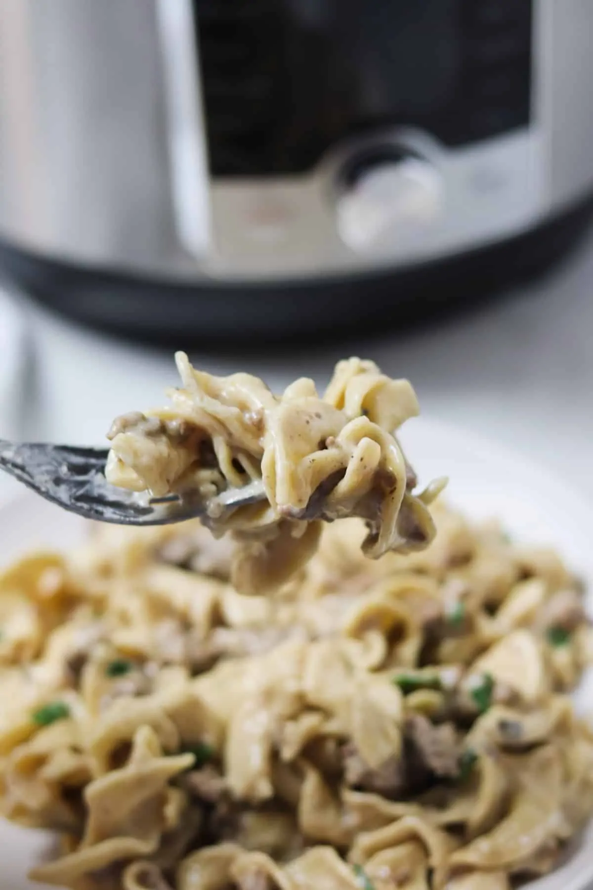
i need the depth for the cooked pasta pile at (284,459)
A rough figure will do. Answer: About 304 mm.
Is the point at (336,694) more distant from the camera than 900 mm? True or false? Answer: False.
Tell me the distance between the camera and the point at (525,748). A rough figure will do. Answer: About 391 mm.
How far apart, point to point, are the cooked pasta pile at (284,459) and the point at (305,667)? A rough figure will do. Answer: About 117 mm.
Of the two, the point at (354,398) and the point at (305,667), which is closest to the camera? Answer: The point at (354,398).
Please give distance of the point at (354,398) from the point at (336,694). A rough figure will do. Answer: About 98 mm.
